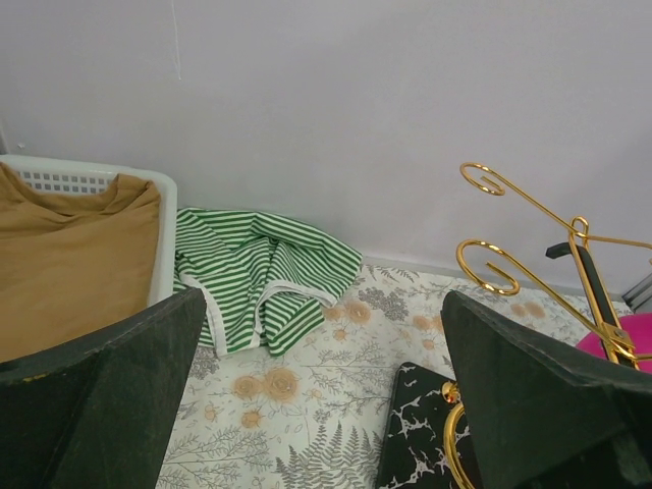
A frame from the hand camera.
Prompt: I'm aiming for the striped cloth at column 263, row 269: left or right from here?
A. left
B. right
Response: A. left

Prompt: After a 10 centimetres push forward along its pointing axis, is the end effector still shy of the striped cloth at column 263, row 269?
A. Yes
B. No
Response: A. Yes

